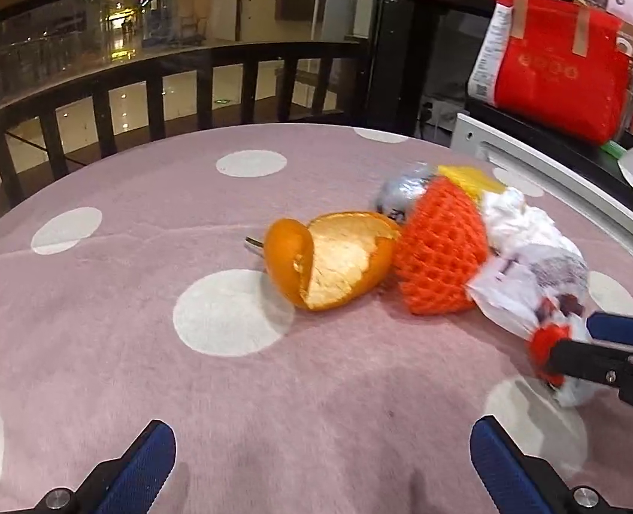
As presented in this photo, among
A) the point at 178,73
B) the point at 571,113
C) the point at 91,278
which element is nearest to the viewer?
the point at 91,278

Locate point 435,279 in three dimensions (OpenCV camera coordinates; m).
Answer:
(0.063, 0.011, 0.188)

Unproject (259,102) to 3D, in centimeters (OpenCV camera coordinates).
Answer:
(-17.6, -49.2, 107.6)

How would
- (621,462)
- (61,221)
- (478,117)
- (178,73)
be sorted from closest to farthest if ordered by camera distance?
(621,462) < (61,221) < (478,117) < (178,73)

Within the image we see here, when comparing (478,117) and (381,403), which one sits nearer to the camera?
(381,403)

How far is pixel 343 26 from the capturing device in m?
1.087

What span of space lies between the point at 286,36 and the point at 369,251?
1.061m

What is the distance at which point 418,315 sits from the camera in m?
0.214

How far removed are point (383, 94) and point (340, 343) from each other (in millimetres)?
1136

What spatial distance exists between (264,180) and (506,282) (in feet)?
0.760

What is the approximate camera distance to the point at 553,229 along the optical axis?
0.822 ft

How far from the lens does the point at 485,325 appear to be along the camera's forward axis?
0.211 meters

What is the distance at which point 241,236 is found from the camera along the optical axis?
264mm

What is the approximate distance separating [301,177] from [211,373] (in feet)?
0.725

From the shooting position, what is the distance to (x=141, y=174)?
343 millimetres

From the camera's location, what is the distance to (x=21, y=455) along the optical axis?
117 mm

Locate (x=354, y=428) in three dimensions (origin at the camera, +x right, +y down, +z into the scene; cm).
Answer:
(1.7, 7.7, 15.3)

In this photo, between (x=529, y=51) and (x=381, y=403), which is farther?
(x=529, y=51)

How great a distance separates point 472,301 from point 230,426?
147mm

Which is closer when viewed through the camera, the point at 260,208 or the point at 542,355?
the point at 542,355

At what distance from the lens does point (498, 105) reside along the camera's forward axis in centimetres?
58.0

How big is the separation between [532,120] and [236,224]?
57.4 cm

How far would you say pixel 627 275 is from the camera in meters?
0.285
